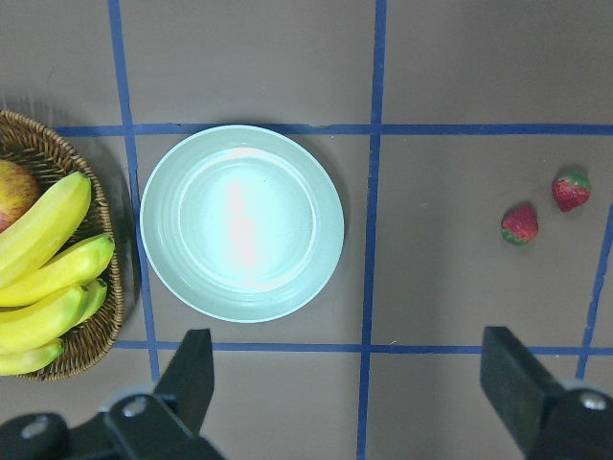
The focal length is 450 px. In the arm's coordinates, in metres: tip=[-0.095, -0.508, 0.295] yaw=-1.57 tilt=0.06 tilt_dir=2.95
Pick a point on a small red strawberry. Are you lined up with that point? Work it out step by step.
Small red strawberry: pixel (571, 189)
Where the gripper would land: (336, 193)
Error right in the picture ≈ 0.217 m
Error up in the picture ≈ 0.002 m
Picture right, in the arm's axes = (cos(yaw), sin(yaw)) = (cos(-1.57), sin(-1.57)) = (0.001, -1.000)
Picture up, in the arm's axes = (-sin(yaw), cos(yaw)) = (1.000, 0.001)
Move = error right * picture right + error up * picture up = 0.217 * (0.001, -1.000) + 0.002 * (1.000, 0.001) = (0.002, -0.217) m
Goal = tip + move = (-0.095, -0.508) + (0.002, -0.217) = (-0.093, -0.725) m
Distance to move = sqrt(0.002^2 + (-0.217)^2) = 0.217 m
Lined up (within 0.02 m)? 0.217 >= 0.02, so no
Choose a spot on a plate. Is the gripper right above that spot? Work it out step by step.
Plate: pixel (243, 225)
Where the gripper would land: (336, 193)
Error right in the picture ≈ -0.093 m
Error up in the picture ≈ -0.036 m
Picture right, in the arm's axes = (cos(yaw), sin(yaw)) = (cos(-1.57), sin(-1.57)) = (0.001, -1.000)
Picture up, in the arm's axes = (-sin(yaw), cos(yaw)) = (1.000, 0.001)
Move = error right * picture right + error up * picture up = -0.093 * (0.001, -1.000) + (-0.036) * (1.000, 0.001) = (-0.036, 0.093) m
Goal = tip + move = (-0.095, -0.508) + (-0.036, 0.093) = (-0.131, -0.415) m
Distance to move = sqrt((-0.036)^2 + 0.093^2) = 0.100 m
Lined up (within 0.02 m)? 0.100 >= 0.02, so no
